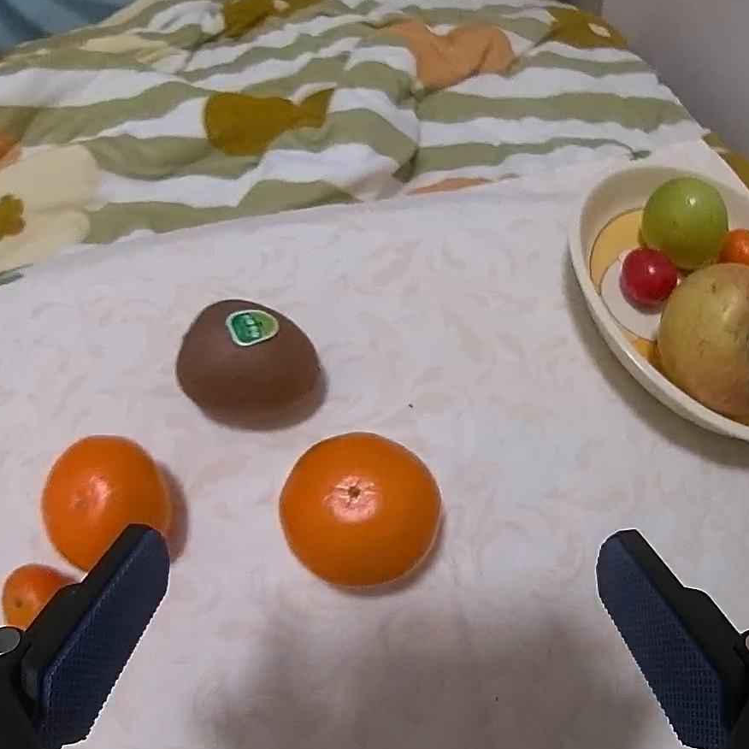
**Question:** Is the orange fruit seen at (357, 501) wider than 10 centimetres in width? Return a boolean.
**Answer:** False

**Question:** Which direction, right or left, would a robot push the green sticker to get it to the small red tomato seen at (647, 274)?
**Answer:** Right.

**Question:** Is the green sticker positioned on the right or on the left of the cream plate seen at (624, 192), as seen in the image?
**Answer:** Left.

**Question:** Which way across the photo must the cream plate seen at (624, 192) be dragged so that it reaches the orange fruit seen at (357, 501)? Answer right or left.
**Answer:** Left.

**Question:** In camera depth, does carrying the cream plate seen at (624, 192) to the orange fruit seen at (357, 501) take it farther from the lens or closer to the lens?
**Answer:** Closer.

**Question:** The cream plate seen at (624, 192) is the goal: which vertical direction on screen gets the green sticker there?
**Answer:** Up.

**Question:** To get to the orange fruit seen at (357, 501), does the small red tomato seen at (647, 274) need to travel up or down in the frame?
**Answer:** Down.

